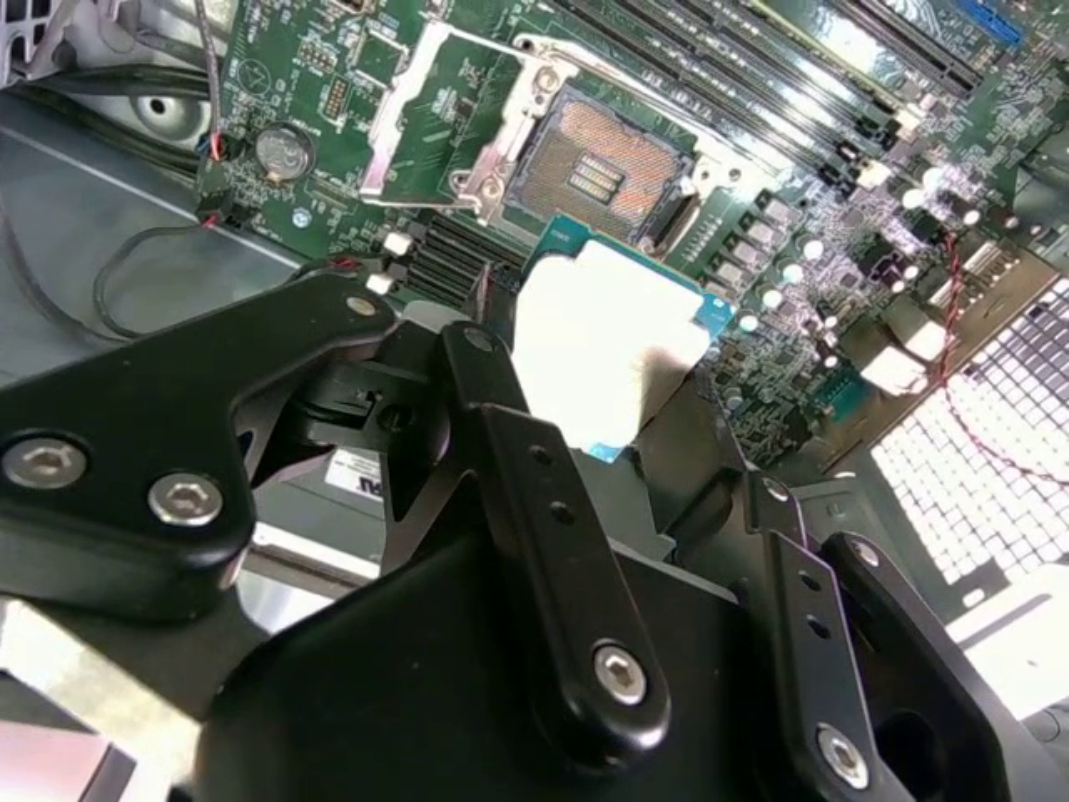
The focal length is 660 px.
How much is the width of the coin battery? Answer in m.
0.022 meters.
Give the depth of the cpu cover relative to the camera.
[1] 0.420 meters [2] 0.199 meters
2
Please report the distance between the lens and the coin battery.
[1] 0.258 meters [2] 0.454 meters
1
